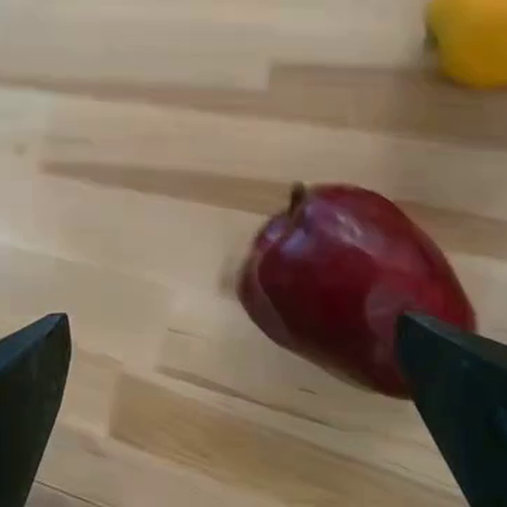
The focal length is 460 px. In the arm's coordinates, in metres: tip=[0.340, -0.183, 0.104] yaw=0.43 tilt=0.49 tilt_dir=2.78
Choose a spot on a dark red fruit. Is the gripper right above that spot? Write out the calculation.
Dark red fruit: at (345, 268)
Spot straight below the gripper: (282, 307)
Offset right in the picture ~ 0.021 m
Offset up in the picture ~ 0.015 m
Picture right, in the arm's axes = (cos(yaw), sin(yaw)) = (cos(0.43), sin(0.43)) = (0.909, 0.417)
Picture up, in the arm's axes = (-sin(yaw), cos(yaw)) = (-0.417, 0.909)
Move = offset right * picture right + offset up * picture up = 0.021 * (0.909, 0.417) + 0.015 * (-0.417, 0.909) = (0.013, 0.022) m
Goal = tip + move = (0.340, -0.183) + (0.013, 0.022) = (0.353, -0.161) m
Distance to move = sqrt(0.013**2 + 0.022**2) = 0.026 m
Lined up (within 0.02 m)? 0.026 >= 0.02, so no
